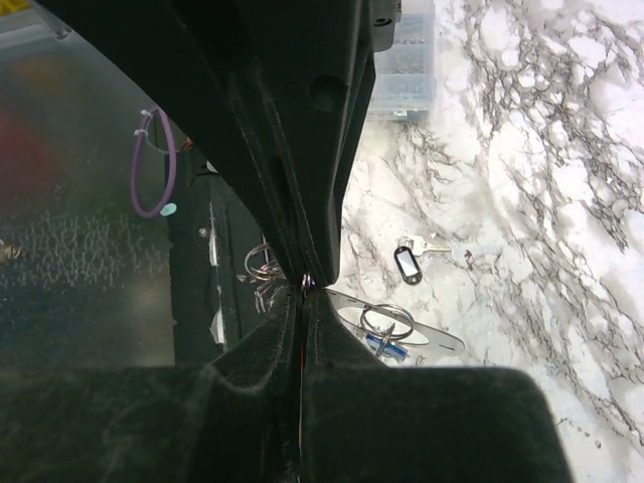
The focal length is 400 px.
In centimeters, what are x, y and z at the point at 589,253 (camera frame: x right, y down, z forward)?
(30.2, 1.0, 44.7)

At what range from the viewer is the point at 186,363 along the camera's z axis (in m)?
0.462

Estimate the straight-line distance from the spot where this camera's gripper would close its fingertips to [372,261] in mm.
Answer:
333

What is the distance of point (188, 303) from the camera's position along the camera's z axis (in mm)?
487

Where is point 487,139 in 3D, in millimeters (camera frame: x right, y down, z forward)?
(212, -137, 511)

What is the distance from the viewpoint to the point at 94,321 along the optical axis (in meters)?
0.495

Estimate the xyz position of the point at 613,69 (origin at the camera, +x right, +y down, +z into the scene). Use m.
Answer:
(0.386, -0.234, 0.523)

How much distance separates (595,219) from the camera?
0.459 metres

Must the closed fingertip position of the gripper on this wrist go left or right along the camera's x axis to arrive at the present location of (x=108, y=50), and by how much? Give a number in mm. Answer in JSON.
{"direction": "left", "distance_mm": 35}

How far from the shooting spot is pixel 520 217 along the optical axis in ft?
1.544

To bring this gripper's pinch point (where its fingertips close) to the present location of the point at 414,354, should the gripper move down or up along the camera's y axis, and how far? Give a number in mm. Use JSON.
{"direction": "down", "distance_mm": 102}

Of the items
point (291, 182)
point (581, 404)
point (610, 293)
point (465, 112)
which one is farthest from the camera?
point (465, 112)

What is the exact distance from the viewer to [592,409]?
0.395 meters

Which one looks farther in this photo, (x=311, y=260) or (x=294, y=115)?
(x=311, y=260)

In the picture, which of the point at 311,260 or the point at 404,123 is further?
the point at 404,123

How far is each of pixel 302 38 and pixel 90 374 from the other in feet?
0.206

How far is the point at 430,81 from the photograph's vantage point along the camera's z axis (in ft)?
1.658

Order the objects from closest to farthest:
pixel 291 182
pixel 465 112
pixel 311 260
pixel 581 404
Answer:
pixel 291 182
pixel 311 260
pixel 581 404
pixel 465 112

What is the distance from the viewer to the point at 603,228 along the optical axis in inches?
17.87

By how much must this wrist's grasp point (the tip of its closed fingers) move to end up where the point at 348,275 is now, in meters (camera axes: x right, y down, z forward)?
(0.034, 0.017, 0.325)

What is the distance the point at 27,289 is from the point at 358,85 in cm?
58.4

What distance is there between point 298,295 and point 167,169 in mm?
494

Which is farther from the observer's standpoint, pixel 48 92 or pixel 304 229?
pixel 48 92

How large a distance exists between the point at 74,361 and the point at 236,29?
1.738 ft

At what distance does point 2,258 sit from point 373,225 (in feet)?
1.694

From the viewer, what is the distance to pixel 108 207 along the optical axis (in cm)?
54.9

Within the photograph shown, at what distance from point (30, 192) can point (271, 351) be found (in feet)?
2.158
